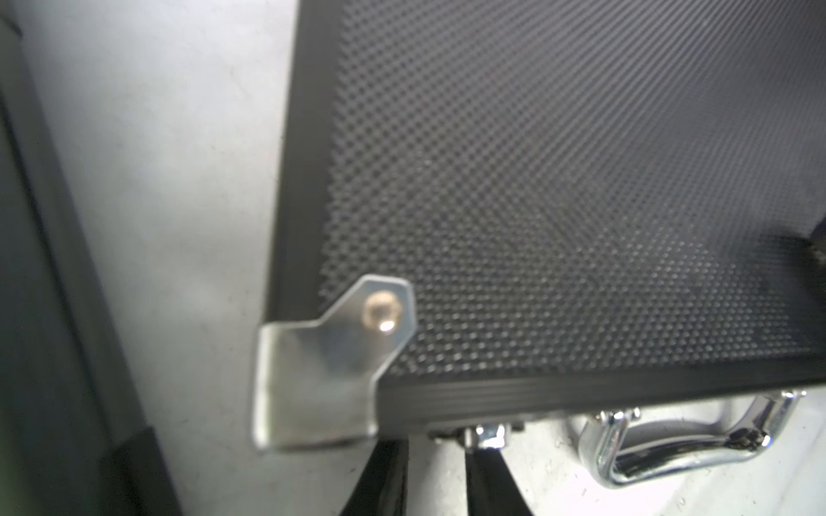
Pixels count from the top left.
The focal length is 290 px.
Q1. Am I to the right of the chrome latch @ (x=489, y=435), meaning I should slide left? Return a boolean.
A1. False

Q2. How far is the chrome latch @ (x=489, y=435) from me, looking through this camera? Answer in inches.
A2. Roughly 2.9 in.

